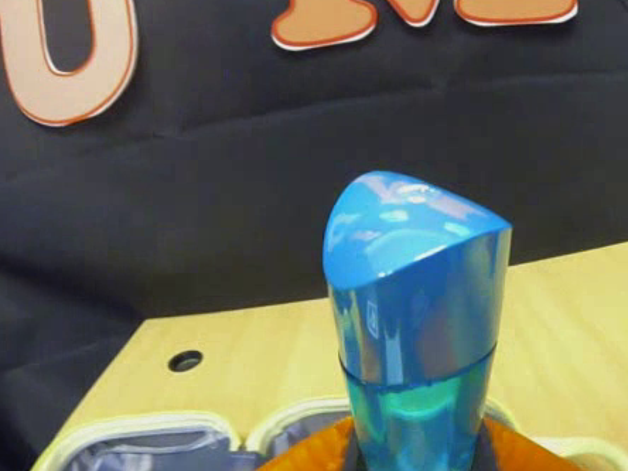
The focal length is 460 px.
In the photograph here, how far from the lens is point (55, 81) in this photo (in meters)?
0.527

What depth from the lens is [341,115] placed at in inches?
21.52

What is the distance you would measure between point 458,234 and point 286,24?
50.4 centimetres

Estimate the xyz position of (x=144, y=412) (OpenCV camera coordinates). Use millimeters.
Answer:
(-228, 250, 513)

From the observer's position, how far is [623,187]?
0.542m

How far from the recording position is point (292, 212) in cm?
61.8

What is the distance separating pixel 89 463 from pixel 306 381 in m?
0.283

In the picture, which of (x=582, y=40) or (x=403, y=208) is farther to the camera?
(x=582, y=40)

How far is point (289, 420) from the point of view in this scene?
1.219 feet

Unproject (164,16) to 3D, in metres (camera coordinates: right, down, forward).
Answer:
(-0.205, -0.303, 0.490)

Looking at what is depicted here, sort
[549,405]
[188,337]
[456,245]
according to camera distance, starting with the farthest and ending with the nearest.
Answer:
[188,337], [549,405], [456,245]

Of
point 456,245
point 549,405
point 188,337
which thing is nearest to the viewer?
point 456,245

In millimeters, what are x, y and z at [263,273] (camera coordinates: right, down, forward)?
(-76, 64, 672)

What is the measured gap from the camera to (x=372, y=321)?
8.0 centimetres

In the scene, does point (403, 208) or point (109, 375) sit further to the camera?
point (109, 375)

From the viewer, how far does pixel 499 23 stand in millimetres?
458

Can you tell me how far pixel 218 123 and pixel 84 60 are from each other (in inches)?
8.80

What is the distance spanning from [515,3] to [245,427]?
2.118 feet

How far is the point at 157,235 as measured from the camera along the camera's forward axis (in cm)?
65.0

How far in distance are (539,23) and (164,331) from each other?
0.757 meters

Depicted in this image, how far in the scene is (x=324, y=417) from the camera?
14.75 inches

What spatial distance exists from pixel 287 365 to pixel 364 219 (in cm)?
51.7

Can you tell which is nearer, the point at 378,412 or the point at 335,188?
the point at 378,412
